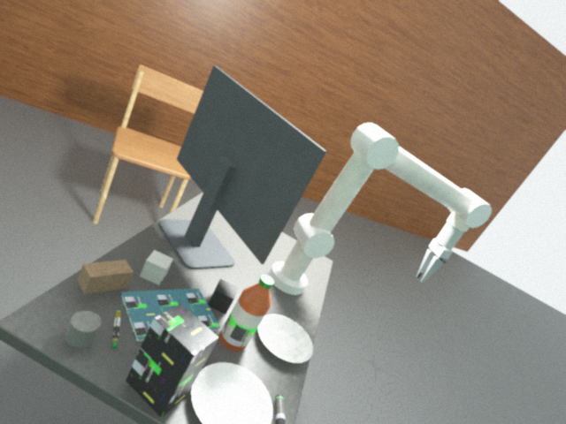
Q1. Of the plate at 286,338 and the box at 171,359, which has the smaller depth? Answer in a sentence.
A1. Between the plate at 286,338 and the box at 171,359, the one closer to the camera is the box.

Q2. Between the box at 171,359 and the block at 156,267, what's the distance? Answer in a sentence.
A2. The estimated distance from the block at 156,267 to the box at 171,359 is 32.9 cm.

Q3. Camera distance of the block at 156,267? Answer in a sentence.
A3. The z-distance from the camera to the block at 156,267 is 91.3 cm.

